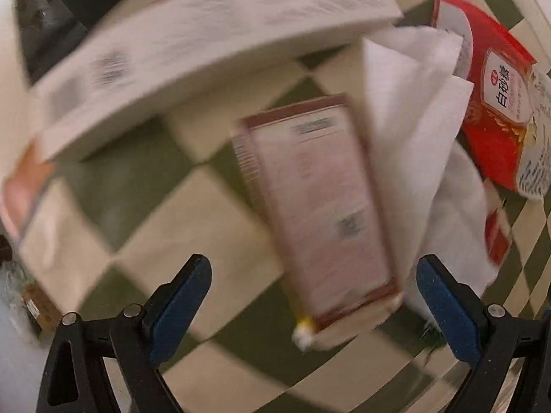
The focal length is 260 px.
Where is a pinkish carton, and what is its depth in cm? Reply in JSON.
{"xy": [319, 207], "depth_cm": 11.5}
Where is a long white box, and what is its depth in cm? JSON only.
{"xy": [210, 43], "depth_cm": 8.7}
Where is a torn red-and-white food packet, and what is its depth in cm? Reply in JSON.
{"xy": [504, 106], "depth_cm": 15.6}
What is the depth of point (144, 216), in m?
0.111
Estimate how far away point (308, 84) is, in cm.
13.1
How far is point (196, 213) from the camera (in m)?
0.118
